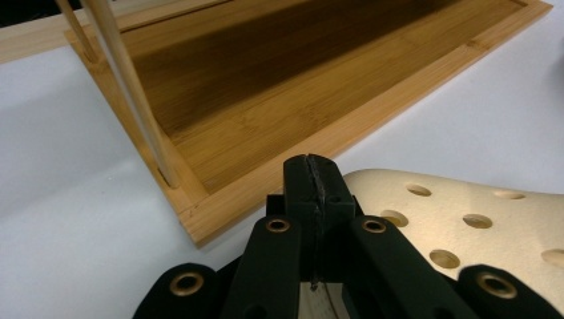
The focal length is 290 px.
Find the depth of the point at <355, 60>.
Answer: The point at <355, 60> sits about 25.8 cm away.
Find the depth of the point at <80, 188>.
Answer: The point at <80, 188> sits about 17.2 cm away.
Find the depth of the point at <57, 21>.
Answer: The point at <57, 21> sits about 26.2 cm away.
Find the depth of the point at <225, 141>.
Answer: The point at <225, 141> sits about 19.2 cm away.
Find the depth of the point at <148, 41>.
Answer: The point at <148, 41> sits about 24.7 cm away.
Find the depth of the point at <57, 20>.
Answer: The point at <57, 20> sits about 26.3 cm away.
